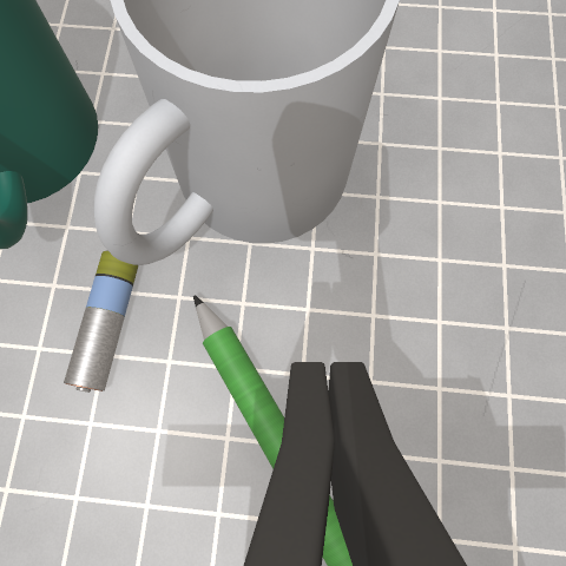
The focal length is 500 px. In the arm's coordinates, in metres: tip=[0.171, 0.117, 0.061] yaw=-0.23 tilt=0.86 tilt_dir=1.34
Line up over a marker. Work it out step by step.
Marker: pixel (258, 409)
Going straight down, the gripper lands at: (301, 414)
Gap right in the image ≈ -0.015 m
Gap up in the image ≈ 0.001 m
Image right, in the arm's axes = (cos(yaw), sin(yaw)) = (cos(-0.23), sin(-0.23)) = (0.974, -0.228)
Image up, in the arm's axes = (-sin(yaw), cos(yaw)) = (0.228, 0.974)
Move = gap right × image right + gap up × image up = -0.015 × (0.974, -0.228) + 0.001 × (0.228, 0.974) = (-0.014, 0.004) m
Goal = tip + move = (0.171, 0.117) + (-0.014, 0.004) = (0.157, 0.121) m
Distance to move = √((-0.014)² + 0.004²) = 0.015 m
Lined up already (within 0.02 m)? 0.015 < 0.02, so yes
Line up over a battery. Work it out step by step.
Battery: pixel (101, 324)
Going straight down, the gripper lands at: (301, 414)
Gap right in the image ≈ -0.071 m
Gap up in the image ≈ 0.030 m
Image right, in the arm's axes = (cos(yaw), sin(yaw)) = (cos(-0.23), sin(-0.23)) = (0.974, -0.228)
Image up, in the arm's axes = (-sin(yaw), cos(yaw)) = (0.228, 0.974)
Move = gap right × image right + gap up × image up = -0.071 × (0.974, -0.228) + 0.030 × (0.228, 0.974) = (-0.062, 0.045) m
Goal = tip + move = (0.171, 0.117) + (-0.062, 0.045) = (0.109, 0.162) m
Distance to move = √((-0.062)² + 0.045²) = 0.077 m
Lined up already (within 0.02 m)? 0.077 ≥ 0.02, so no
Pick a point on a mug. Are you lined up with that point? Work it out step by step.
Mug: pixel (239, 130)
Going straight down, the gripper lands at: (301, 414)
Gap right in the image ≈ -0.018 m
Gap up in the image ≈ 0.066 m
Image right, in the arm's axes = (cos(yaw), sin(yaw)) = (cos(-0.23), sin(-0.23)) = (0.974, -0.228)
Image up, in the arm's axes = (-sin(yaw), cos(yaw)) = (0.228, 0.974)
Move = gap right × image right + gap up × image up = -0.018 × (0.974, -0.228) + 0.066 × (0.228, 0.974) = (-0.002, 0.068) m
Goal = tip + move = (0.171, 0.117) + (-0.002, 0.068) = (0.169, 0.185) m
Distance to move = √((-0.002)² + 0.068²) = 0.068 m
Lined up (within 0.02 m)? 0.068 ≥ 0.02, so no
